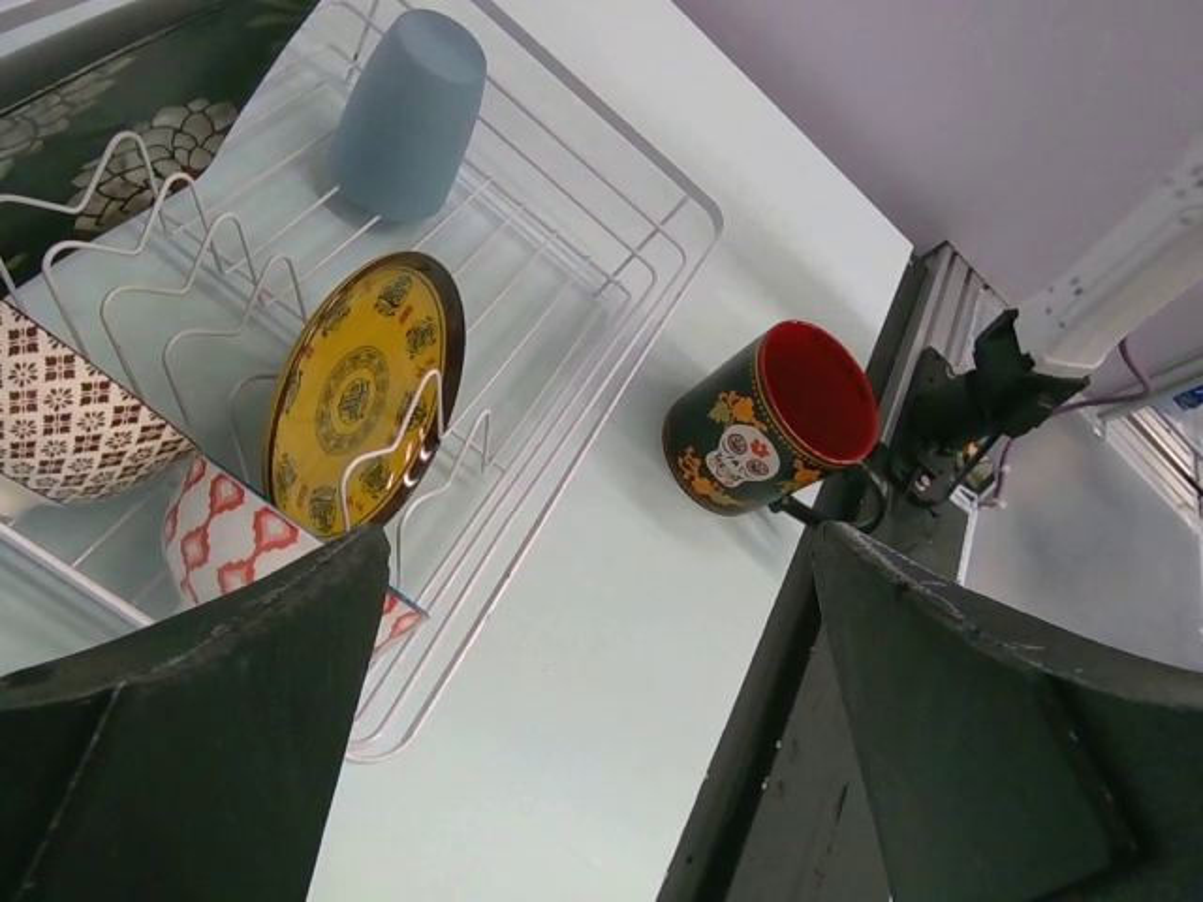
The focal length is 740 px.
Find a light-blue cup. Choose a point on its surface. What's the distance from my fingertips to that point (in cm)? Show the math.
Where the fingertips would meet: pixel (599, 544), depth ~ 14.9 cm
Light-blue cup: pixel (403, 136), depth ~ 42.1 cm
Ahead = object depth - fingertip depth = 42.1 - 14.9 = 27.2 cm
Right of the fingertips ~ -11.6 cm
Down from the fingertips ~ -20.3 cm
Distance = sqrt(ahead**2 + right**2 + down**2) = sqrt(27.2**2 + (-11.6)**2 + (-20.3)**2) = 35.9 cm
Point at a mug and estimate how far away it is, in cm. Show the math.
Location: (741, 450)
Edges: (696, 502), (861, 371)
Apparent span = sqrt((861 - 696)**2 + (502 - 371)**2) = 211 px
Actual span ~ 14.8 cm
Depth = focal length * actual span / apparent span = 740 * 14.8 / 211 = 51.9 cm
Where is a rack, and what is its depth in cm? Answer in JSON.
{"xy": [574, 235], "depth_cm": 58.0}
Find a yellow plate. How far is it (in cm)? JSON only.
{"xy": [390, 324], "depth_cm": 36.4}
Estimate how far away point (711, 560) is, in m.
0.526
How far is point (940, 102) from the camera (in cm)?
81.1
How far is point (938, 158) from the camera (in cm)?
85.0
